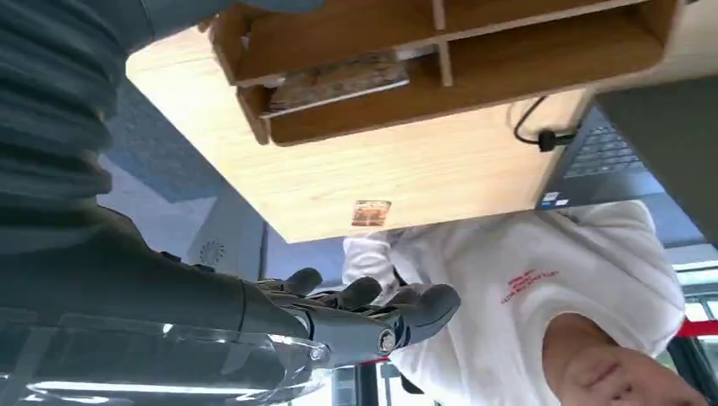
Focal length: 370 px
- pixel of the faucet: Not in this picture.
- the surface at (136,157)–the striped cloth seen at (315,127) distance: Not in frame.
- dist the surface at (269,172) to the card seen at (334,80): 329 mm.
